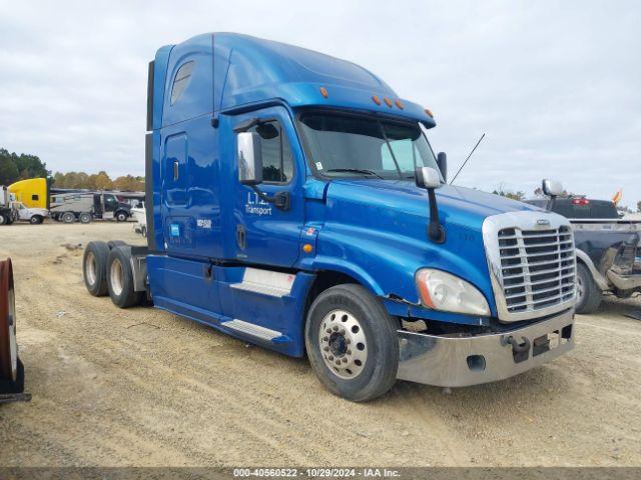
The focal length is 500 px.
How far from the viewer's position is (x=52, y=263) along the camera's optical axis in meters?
13.3

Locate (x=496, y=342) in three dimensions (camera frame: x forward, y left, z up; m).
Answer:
(3.78, -1.32, -0.77)

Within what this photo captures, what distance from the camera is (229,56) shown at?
5.56 meters

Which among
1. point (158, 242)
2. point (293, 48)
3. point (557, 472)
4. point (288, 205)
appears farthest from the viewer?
point (158, 242)

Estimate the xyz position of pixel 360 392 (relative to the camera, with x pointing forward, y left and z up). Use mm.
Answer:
(4211, -330, -1276)

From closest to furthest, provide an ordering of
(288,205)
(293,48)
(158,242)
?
(288,205) < (293,48) < (158,242)

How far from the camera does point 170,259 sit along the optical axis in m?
6.59

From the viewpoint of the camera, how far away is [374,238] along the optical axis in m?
4.16

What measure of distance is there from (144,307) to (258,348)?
10.1 feet

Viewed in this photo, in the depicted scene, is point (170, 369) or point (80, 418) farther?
point (170, 369)

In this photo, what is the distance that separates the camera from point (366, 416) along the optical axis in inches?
161

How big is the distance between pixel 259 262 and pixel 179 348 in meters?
1.60

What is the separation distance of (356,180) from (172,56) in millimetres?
3440

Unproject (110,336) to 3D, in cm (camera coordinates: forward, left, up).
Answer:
(629, 262, -121)

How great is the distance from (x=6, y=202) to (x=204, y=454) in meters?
36.9

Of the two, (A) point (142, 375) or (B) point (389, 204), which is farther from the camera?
(A) point (142, 375)

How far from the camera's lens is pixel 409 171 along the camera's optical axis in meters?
5.21

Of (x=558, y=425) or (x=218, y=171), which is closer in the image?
(x=558, y=425)

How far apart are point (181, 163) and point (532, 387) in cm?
462

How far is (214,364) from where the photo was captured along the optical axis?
209 inches

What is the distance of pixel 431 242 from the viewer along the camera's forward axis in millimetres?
3939

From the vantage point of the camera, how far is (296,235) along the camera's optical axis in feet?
15.5

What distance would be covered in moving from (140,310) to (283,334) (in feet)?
12.7
